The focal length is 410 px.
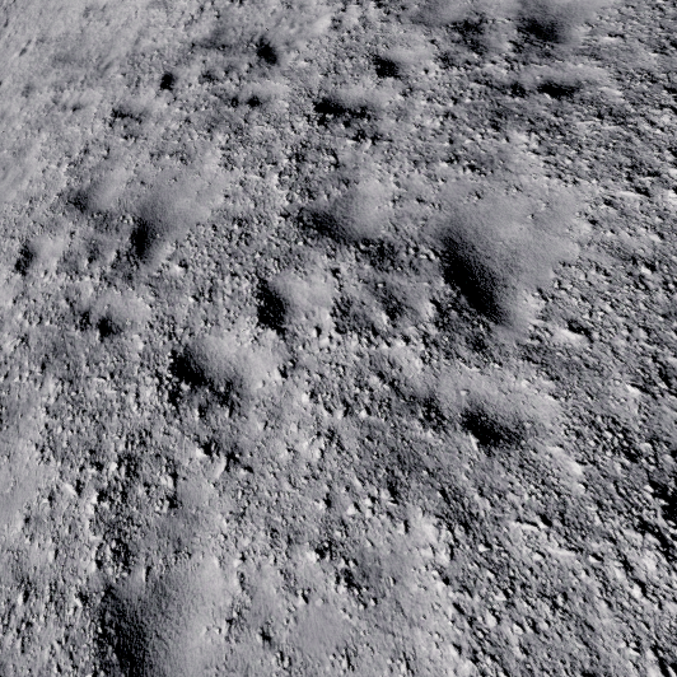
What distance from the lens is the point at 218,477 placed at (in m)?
3.41

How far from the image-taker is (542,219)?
3.94m

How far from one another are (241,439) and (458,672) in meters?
2.19

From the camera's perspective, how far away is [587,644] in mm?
2440

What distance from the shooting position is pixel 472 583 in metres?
2.69

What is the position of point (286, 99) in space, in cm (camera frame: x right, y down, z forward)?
(-79, -357, 602)

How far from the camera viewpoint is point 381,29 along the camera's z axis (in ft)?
20.7

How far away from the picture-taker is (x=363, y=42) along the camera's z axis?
6.27 meters

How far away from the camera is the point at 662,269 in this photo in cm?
344

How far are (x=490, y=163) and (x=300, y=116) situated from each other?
9.25 ft

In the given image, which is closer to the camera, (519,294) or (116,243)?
(519,294)

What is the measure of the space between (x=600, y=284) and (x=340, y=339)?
2.23 metres

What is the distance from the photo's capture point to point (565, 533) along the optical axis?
2.72 metres

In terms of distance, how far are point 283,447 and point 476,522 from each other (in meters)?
1.56

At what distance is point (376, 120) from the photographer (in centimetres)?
528

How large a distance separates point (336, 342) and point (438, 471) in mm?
1415

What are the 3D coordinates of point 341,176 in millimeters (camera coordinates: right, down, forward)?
(25, -1962, 4910)

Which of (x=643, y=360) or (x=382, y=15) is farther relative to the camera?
(x=382, y=15)

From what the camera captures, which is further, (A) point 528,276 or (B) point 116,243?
(B) point 116,243

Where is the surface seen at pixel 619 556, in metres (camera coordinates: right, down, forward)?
(1.72, 1.34, 2.60)

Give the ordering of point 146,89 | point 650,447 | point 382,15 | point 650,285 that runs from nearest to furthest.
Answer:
point 650,447, point 650,285, point 382,15, point 146,89

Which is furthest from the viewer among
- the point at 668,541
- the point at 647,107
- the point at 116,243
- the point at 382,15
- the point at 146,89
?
the point at 146,89

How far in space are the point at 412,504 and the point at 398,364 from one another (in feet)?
3.70
